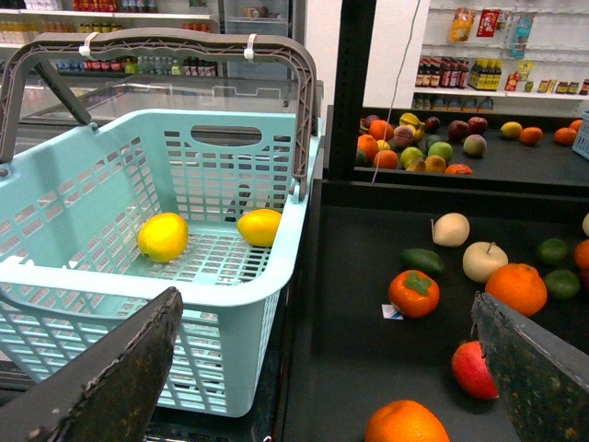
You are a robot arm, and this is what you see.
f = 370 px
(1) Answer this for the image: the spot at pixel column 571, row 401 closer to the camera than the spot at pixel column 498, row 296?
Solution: Yes.
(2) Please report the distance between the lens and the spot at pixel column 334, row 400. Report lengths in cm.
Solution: 52
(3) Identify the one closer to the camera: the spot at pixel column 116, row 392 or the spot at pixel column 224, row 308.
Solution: spot at pixel column 116, row 392
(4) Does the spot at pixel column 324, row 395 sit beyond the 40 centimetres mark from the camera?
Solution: Yes.
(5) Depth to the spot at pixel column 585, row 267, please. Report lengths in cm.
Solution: 79
